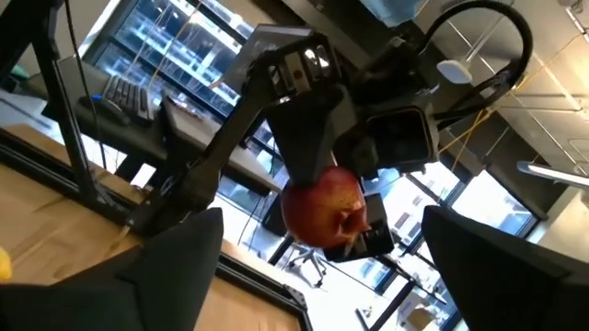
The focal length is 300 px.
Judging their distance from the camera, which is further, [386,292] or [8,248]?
[386,292]

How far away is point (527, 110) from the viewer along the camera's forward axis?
3551 millimetres

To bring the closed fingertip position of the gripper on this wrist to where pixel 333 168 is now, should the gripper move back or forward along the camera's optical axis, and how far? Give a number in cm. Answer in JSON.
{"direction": "forward", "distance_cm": 5.5}

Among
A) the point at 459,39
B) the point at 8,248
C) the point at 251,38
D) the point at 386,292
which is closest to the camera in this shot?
the point at 8,248

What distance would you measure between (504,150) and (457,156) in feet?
2.225

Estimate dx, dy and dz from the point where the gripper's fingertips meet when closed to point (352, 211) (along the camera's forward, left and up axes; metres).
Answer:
(0.040, -0.015, -0.005)

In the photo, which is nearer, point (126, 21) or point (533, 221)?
point (126, 21)

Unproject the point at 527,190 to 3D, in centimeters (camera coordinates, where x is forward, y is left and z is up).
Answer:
(419.2, -322.9, -36.5)

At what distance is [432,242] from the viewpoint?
10.0cm

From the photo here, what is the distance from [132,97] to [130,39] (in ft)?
8.797

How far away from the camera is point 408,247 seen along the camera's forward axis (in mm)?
4087

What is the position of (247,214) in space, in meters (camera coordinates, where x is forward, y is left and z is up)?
(3.622, 0.647, -0.602)

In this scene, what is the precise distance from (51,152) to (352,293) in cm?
370.6

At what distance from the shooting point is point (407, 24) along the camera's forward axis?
3321 mm

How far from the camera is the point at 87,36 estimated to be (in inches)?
110.25

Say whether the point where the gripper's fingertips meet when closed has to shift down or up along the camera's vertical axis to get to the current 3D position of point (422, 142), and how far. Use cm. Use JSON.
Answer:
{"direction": "up", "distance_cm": 3.6}

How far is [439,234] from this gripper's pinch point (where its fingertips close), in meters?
0.037

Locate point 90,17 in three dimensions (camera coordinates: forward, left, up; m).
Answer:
(2.730, 1.944, 1.365)

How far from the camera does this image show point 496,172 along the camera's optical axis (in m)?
4.065

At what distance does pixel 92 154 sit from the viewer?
69.3 centimetres

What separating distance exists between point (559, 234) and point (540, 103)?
2097 millimetres

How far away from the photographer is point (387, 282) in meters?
4.057

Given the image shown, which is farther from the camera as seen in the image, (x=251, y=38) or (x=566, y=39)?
(x=566, y=39)

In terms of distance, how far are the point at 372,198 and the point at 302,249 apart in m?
3.498

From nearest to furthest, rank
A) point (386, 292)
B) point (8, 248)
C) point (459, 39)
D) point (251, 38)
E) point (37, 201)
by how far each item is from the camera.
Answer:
1. point (8, 248)
2. point (37, 201)
3. point (251, 38)
4. point (459, 39)
5. point (386, 292)

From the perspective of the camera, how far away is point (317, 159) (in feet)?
0.516

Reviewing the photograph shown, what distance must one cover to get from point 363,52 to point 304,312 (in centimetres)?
318.7
